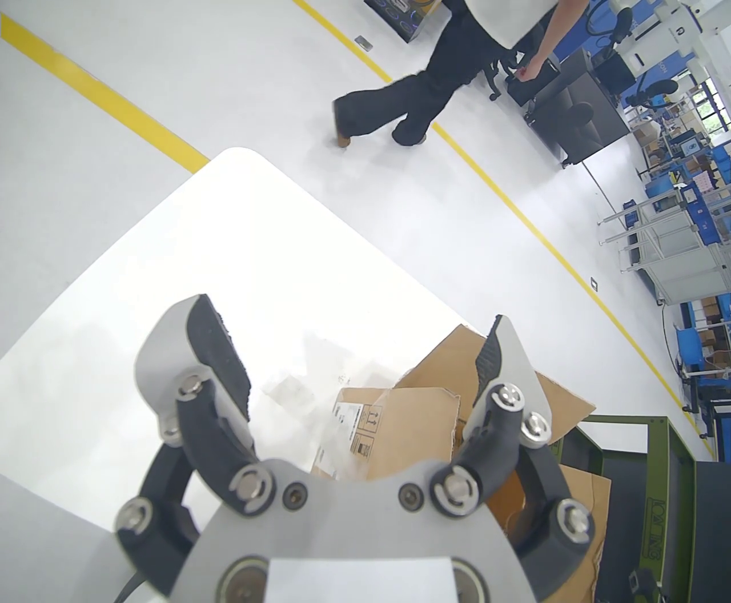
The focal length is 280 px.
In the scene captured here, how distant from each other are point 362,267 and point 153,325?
0.37m

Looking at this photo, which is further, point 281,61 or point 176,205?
point 281,61

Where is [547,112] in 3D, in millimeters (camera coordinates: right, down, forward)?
(1937, -1937, 2599)

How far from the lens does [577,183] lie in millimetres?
2980

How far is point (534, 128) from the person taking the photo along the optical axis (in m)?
2.77

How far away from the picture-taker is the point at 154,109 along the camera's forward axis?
1.03m

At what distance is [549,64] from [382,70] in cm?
189.4

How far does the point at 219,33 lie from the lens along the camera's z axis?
1252mm

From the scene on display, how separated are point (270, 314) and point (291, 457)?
0.23 m

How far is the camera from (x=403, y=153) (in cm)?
168.5

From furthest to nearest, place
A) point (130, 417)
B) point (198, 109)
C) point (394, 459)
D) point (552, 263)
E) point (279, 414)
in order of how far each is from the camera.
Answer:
point (552, 263) > point (198, 109) > point (279, 414) > point (130, 417) > point (394, 459)

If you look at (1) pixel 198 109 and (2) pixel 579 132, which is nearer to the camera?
(1) pixel 198 109

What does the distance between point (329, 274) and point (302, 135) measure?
3.835 ft

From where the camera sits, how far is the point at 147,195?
3.147 ft

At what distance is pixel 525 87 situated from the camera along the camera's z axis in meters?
2.60

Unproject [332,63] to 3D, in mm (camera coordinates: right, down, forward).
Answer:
(-146, -1453, 1575)

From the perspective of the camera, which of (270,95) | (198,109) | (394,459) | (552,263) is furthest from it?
(552,263)

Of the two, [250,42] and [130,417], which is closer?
[130,417]

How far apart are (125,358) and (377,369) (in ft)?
1.29

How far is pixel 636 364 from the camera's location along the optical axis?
8.772 feet

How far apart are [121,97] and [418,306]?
1.39m

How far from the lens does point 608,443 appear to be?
1.93 meters

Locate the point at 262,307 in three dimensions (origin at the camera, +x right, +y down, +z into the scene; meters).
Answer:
(-0.155, 0.005, 0.452)
